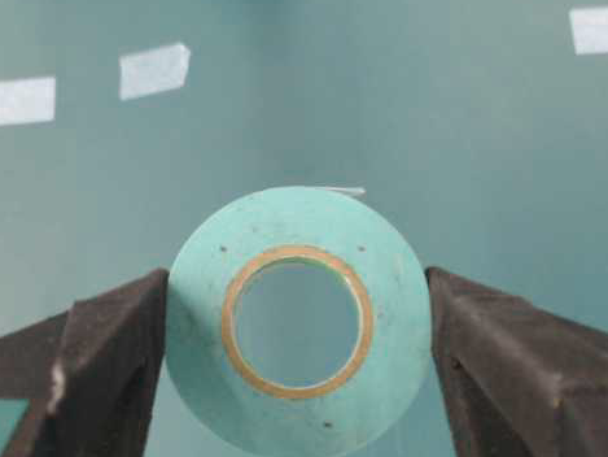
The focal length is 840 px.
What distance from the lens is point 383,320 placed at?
0.526 feet

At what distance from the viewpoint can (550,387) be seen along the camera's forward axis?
0.317 feet

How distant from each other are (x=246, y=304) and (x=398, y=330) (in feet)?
0.437

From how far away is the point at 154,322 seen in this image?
13.7 cm

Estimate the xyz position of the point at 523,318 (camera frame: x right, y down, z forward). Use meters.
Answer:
(0.031, 0.013, 0.121)

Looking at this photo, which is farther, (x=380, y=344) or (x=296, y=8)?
(x=296, y=8)

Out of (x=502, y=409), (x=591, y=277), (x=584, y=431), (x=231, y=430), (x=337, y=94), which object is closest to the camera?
(x=584, y=431)

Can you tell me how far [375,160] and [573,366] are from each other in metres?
0.205

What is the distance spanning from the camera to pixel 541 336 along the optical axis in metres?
0.112

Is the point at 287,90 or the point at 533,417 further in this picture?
the point at 287,90

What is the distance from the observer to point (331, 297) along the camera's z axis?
0.286 metres

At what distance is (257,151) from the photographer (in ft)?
0.999

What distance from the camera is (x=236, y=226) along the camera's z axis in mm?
166

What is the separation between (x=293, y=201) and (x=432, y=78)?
158mm

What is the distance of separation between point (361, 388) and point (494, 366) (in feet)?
0.150

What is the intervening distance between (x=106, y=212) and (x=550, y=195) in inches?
6.13

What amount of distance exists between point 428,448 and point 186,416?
0.080m

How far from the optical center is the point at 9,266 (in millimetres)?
298

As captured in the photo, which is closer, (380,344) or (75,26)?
(380,344)

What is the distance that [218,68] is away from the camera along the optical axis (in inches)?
12.44

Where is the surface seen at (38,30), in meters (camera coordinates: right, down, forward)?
(-0.103, -0.077, 0.327)

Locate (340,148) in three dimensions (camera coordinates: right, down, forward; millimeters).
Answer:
(13, -28, 303)

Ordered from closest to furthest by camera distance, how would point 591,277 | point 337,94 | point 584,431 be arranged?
point 584,431
point 591,277
point 337,94
